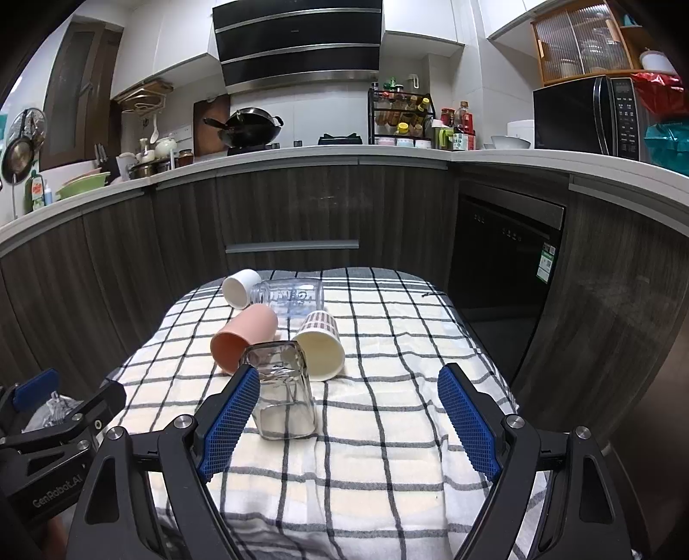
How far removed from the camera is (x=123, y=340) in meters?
0.811

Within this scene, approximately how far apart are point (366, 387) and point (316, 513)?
172 mm

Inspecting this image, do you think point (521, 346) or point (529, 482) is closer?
point (529, 482)

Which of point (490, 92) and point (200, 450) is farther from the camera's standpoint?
point (490, 92)

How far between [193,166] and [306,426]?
3.659 ft

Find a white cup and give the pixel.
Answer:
(239, 287)

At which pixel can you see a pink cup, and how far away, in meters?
(241,338), 0.308 meters

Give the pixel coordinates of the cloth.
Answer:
(387,409)

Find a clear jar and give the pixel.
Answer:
(290, 295)

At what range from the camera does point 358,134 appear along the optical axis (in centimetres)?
136.0

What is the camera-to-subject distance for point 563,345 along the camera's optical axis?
16.27 inches

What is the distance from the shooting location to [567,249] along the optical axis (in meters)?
0.394

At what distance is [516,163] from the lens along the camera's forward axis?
1.640 feet

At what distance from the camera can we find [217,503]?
168 millimetres

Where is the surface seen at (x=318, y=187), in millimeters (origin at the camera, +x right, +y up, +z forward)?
(-121, 428, 983)

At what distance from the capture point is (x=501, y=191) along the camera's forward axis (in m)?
0.635

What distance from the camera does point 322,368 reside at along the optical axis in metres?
0.327

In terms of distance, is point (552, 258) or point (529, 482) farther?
point (552, 258)

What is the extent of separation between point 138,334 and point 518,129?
1.862 m

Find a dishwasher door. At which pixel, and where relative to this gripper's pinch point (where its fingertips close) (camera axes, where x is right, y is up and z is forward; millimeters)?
(504, 267), offset (449, 119, 543)

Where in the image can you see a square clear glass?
(282, 390)

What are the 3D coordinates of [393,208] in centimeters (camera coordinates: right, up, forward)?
(18.1, 35.3, 102.3)

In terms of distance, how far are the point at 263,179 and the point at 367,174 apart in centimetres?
41.5
